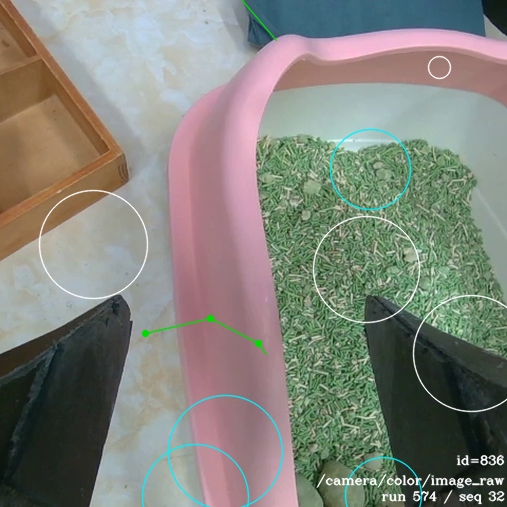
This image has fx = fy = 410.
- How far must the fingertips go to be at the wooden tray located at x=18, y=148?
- 24.2 centimetres
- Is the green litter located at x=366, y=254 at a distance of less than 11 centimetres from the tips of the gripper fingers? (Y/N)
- N
